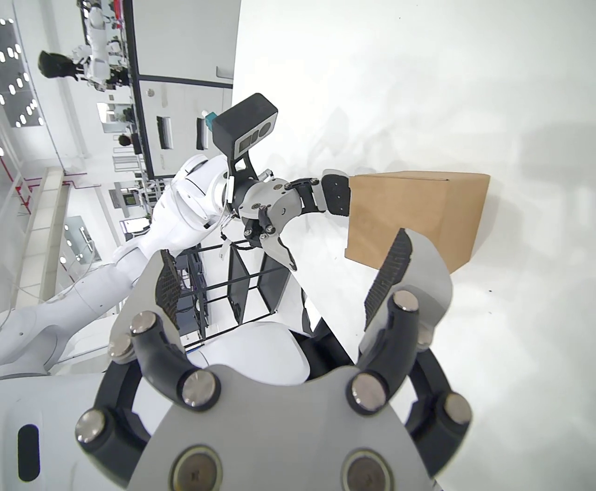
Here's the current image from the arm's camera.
Question: closest to cam between the surface at <527, 265> and the surface at <276, 190>?
Answer: The surface at <527, 265>.

Question: closest to cam between the surface at <146, 94> and the surface at <487, 336>?
Answer: The surface at <487, 336>.

Question: closest to cam between the surface at <418, 217> and the surface at <120, 160>?
Answer: The surface at <418, 217>.

Question: How far is the surface at <276, 190> away from the surface at <418, 217>? (Unit: centimeters)
Answer: 15.9 centimeters.

Question: 93 centimeters — is the surface at <217, 13> closer than that to the camera?
Answer: Yes.

Question: I need the actual distance from the surface at <527, 265> to the surface at <487, 336>, not the on-screen one. (Unit: centimeters)
Answer: 7.7 centimeters.

Question: Between the surface at <146, 94> and the surface at <217, 13>, what's the distance? (Unit: centimeters)
Answer: 32.1 centimeters.

